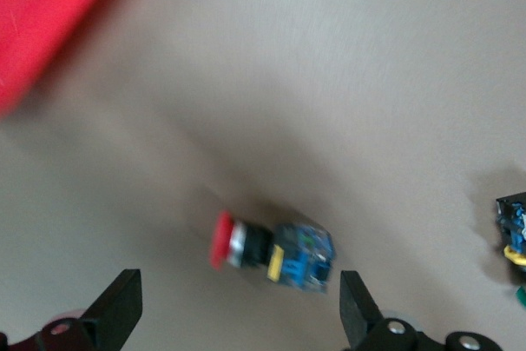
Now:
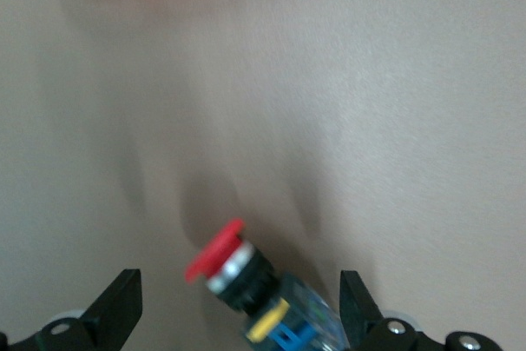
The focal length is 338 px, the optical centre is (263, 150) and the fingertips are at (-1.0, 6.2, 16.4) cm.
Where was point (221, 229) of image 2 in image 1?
[215, 223]
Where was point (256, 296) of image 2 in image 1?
[262, 252]
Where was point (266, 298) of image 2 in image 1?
[267, 250]
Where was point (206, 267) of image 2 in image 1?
[219, 253]
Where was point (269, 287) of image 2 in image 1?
[265, 242]
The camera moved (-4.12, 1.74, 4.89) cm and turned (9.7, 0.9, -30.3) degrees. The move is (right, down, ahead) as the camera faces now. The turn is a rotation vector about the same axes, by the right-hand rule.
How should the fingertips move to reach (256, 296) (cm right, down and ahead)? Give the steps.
In image 1: (262, 252)
Lens distortion: small
Without the rotation = (262, 252) rotated by (-9.7, -0.9, 30.3) degrees = (186, 299)
Parallax in x = 186 - 256 = -70 px
Pixels from centre = 186 - 263 = -77 px
Depth = (focal length * move right - pixels from centre * move ahead) / parallax = (338 * (-4.12) - (-77) * 4.89) / (-70) = (-1392.56 - (-376.53)) / (-70) = -1016.03 / (-70) = 14.5 cm
Right of the camera = (x - centre x) * depth / focal length = (256 - 263) * 14.5 / 338 = -0.3 cm
Down from the camera = (y - centre y) * depth / focal length = (296 - 150) * 14.5 / 338 = 6.3 cm
Offset = (right, down, depth) - fingertips = (-0.3, 6.3, 14.5) - (-1.0, 6.2, 16.4) = (0.7, 0.1, -1.9) cm
Would closing now pinch that exact spot? yes
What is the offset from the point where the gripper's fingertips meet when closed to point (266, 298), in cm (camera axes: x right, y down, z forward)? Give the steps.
In image 1: (267, 250)
Lens distortion: small
Without the rotation = (267, 250) rotated by (-9.7, -0.9, 30.3) degrees = (192, 299)
Parallax in x = 192 - 266 = -74 px
Pixels from centre = 192 - 263 = -71 px
Depth = (focal length * move right - pixels from centre * move ahead) / parallax = (338 * (-4.12) - (-71) * 4.89) / (-74) = (-1392.56 - (-347.19)) / (-74) = -1045.37 / (-74) = 14.1 cm
Right of the camera = (x - centre x) * depth / focal length = (266 - 263) * 14.1 / 338 = 0.1 cm
Down from the camera = (y - centre y) * depth / focal length = (298 - 150) * 14.1 / 338 = 6.2 cm
Offset = (right, down, depth) - fingertips = (0.1, 6.2, 14.1) - (-1.0, 6.2, 16.4) = (1.1, 0.0, -2.3) cm
Would closing now pinch that exact spot? yes
